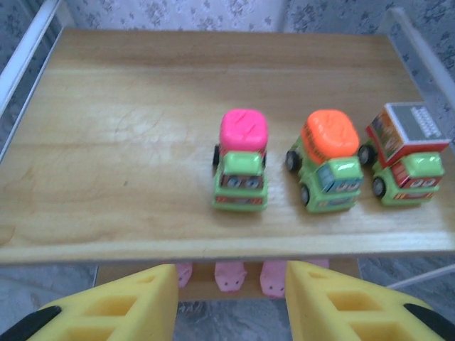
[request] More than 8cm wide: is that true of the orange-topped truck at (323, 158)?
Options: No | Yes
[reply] No
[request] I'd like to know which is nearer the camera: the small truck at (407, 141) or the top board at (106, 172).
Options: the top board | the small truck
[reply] the small truck
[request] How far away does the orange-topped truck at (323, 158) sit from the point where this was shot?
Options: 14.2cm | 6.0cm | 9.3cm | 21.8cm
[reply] 14.2cm
